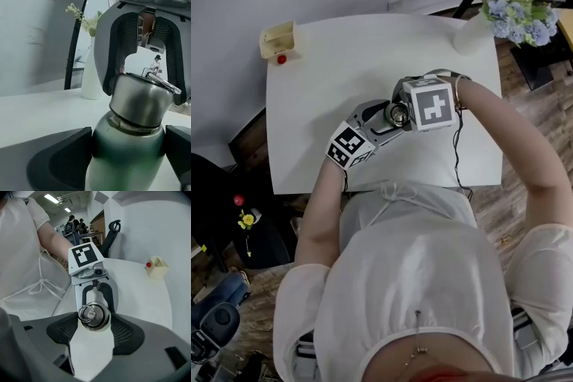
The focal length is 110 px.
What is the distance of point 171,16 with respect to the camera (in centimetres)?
7.3

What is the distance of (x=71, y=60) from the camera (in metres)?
0.671

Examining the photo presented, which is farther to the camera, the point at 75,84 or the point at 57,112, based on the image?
the point at 75,84

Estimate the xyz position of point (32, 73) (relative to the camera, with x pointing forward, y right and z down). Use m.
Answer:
(0.811, -0.486, -0.149)

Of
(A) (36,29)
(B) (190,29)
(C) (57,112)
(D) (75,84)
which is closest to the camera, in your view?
(B) (190,29)

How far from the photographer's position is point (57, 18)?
82.9 centimetres

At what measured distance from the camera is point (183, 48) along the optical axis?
0.230 ft

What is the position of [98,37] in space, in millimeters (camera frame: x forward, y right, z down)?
(98, 0, -57)

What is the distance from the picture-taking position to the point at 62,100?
389mm

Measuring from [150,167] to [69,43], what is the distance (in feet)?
4.394

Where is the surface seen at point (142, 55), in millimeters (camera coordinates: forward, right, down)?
(4058, 1963, -1692)

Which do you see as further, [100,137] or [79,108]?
[79,108]

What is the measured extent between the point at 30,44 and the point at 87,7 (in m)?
0.482

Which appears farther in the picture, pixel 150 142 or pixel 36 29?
pixel 36 29

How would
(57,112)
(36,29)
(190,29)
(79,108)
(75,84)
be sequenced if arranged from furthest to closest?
1. (75,84)
2. (36,29)
3. (79,108)
4. (57,112)
5. (190,29)

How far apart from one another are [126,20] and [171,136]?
5.22 inches

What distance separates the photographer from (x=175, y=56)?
76 mm

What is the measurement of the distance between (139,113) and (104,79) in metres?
0.042

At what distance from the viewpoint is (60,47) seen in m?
1.041

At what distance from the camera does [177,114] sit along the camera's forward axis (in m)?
0.364

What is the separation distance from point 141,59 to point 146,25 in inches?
182.65

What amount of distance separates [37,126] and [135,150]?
21.7 cm

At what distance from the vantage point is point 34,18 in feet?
2.020
